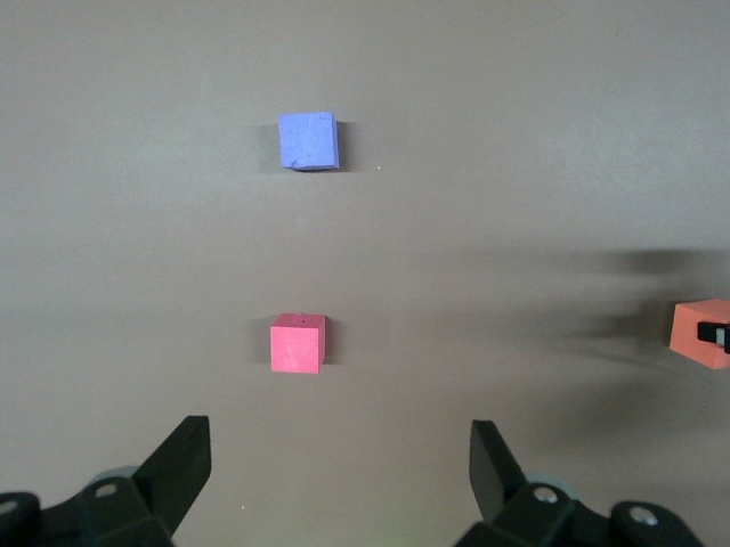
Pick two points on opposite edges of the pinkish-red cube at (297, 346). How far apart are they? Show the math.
Physical size: about 7.7 cm
Edges: (297, 313), (297, 373)
Apparent size = 373 - 313 = 60 px
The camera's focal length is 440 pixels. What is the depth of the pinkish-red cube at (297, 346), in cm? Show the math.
Depth = focal length * physical size / apparent size = 440 * 7.7 / 60 = 56.5 cm
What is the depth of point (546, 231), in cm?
56.8
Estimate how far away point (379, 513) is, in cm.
65.2
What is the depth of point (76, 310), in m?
0.610
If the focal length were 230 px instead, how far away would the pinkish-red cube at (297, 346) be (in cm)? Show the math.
Depth = focal length * physical size / apparent size = 230 * 7.7 / 60 = 29.5 cm
